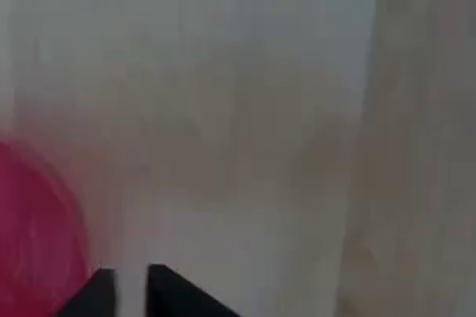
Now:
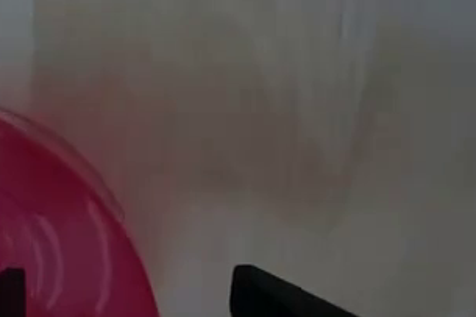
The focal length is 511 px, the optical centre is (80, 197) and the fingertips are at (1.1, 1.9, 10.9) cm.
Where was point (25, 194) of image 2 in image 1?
[16, 201]
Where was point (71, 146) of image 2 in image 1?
[43, 156]
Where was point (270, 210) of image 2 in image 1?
[182, 198]
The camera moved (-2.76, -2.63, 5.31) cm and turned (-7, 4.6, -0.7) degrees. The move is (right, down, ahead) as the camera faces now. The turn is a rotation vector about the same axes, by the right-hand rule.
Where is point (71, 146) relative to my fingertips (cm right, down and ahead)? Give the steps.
Match in image 1: (43, 156)
Lens distortion: small
Corrected for the turn = (43, 156) rotated by (7, -4.6, 0.7) degrees = (1, 91)
Parallax in x = 1 - 71 = -70 px
Pixels from centre = 1 - 80 = -79 px
Depth = (focal length * move right - pixels from centre * move ahead) / parallax = (511 * (-2.76) - (-79) * 5.31) / (-70) = (-1410.36 - (-419.49)) / (-70) = -990.87 / (-70) = 14.2 cm
Right of the camera = (x - centre x) * depth / focal length = (71 - 80) * 14.2 / 511 = -0.3 cm
Down from the camera = (y - centre y) * depth / focal length = (146 - 197) * 14.2 / 511 = -1.4 cm
Offset = (right, down, depth) - fingertips = (-0.3, -1.4, 14.2) - (1.1, 1.9, 10.9) = (-1.4, -3.3, 3.3) cm
Would closing now pinch that exact spot? no
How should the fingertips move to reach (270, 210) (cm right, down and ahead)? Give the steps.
Match in image 1: (182, 198)
Lens distortion: small
Corrected for the turn = (182, 198) rotated by (7, -4.6, 0.7) degrees = (141, 137)
Parallax in x = 141 - 270 = -129 px
Pixels from centre = 141 - 80 = 61 px
Depth = (focal length * move right - pixels from centre * move ahead) / parallax = (511 * (-2.76) - 61 * 5.31) / (-129) = (-1410.36 - 323.91) / (-129) = -1734.27 / (-129) = 13.4 cm
Right of the camera = (x - centre x) * depth / focal length = (270 - 80) * 13.4 / 511 = 5.0 cm
Down from the camera = (y - centre y) * depth / focal length = (210 - 197) * 13.4 / 511 = 0.3 cm
Offset = (right, down, depth) - fingertips = (5.0, 0.3, 13.4) - (1.1, 1.9, 10.9) = (3.9, -1.6, 2.5) cm
Would closing now pinch that exact spot? no
